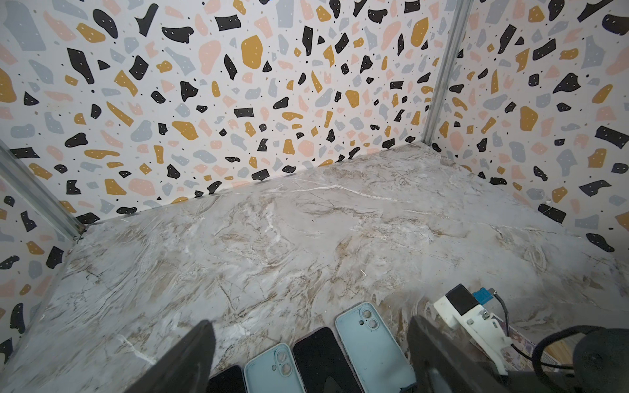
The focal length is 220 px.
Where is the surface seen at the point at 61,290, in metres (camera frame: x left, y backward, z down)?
(0.527, -0.466, 0.164)

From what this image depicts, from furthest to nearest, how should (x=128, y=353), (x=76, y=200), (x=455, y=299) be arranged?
1. (x=76, y=200)
2. (x=128, y=353)
3. (x=455, y=299)

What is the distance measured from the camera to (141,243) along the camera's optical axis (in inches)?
21.60

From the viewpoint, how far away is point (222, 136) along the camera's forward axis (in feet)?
2.084

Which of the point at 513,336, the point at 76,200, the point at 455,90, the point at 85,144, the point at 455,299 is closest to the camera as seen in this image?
the point at 455,299

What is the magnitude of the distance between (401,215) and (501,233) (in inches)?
8.62

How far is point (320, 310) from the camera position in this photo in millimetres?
403

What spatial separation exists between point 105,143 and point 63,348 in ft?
1.372

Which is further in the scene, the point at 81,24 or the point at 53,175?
the point at 53,175

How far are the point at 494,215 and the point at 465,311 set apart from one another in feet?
1.343

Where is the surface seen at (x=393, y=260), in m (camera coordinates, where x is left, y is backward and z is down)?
(-0.178, -0.474, 0.106)

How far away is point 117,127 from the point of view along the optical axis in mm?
536

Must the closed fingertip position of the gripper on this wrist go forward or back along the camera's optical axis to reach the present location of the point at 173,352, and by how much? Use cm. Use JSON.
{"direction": "back", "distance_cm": 2.0}

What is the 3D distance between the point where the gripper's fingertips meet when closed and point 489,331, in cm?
27.4

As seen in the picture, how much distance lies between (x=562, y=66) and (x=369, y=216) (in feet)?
1.787

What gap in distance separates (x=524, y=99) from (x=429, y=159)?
0.260 metres

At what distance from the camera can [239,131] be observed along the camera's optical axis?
64.4cm

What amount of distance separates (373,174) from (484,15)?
0.507 m

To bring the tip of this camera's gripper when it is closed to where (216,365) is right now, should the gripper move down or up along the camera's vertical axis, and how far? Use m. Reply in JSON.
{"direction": "down", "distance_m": 0.184}

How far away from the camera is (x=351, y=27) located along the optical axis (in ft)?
1.950

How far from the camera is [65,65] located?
45.0 centimetres

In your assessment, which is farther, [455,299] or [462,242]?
[462,242]

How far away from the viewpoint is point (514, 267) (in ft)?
1.462

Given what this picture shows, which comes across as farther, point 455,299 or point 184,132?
point 184,132

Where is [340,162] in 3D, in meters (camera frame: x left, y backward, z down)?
(-0.106, -0.781, -0.148)

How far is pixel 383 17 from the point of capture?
609 millimetres

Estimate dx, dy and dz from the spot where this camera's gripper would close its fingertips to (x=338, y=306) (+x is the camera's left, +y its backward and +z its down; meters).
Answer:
(-0.053, -0.314, 0.120)
